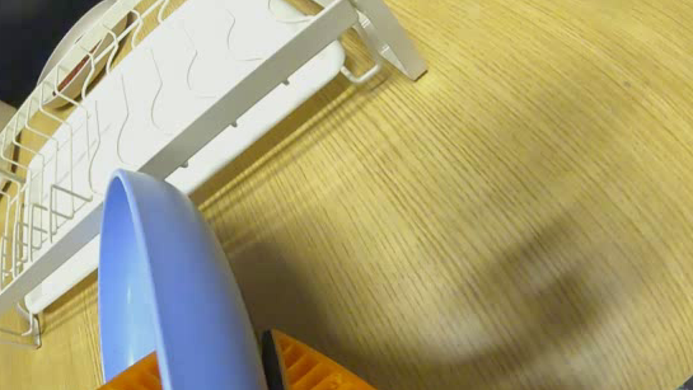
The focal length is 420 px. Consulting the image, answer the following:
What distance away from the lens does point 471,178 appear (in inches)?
7.72

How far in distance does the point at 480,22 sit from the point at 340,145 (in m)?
0.126

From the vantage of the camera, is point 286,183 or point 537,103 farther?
point 286,183

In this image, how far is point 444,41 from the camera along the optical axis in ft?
0.772

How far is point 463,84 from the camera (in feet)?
0.716

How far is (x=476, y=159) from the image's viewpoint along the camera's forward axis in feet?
0.652

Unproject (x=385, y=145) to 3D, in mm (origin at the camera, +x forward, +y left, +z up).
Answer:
(226, -22, 30)

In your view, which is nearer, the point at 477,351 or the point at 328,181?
the point at 477,351

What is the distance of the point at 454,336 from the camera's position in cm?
16.9

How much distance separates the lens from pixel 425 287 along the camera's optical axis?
184 millimetres

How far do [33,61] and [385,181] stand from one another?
2.585 feet

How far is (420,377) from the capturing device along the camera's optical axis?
16.6 cm

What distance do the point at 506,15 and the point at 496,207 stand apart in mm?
136

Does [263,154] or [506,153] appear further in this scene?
[263,154]

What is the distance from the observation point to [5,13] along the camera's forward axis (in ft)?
1.615

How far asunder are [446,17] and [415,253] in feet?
0.557

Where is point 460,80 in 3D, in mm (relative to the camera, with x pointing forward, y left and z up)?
(220, -67, 70)

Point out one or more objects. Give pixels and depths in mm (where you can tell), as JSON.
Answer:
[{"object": "table", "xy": [546, 202], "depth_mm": 175}, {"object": "rack", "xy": [151, 100]}, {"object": "plate", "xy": [179, 329]}]
